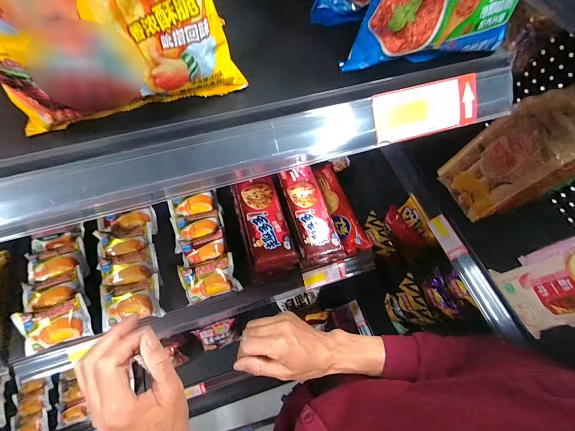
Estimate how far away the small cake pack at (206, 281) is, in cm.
56.2
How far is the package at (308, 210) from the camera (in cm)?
55.8
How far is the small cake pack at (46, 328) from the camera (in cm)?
52.5
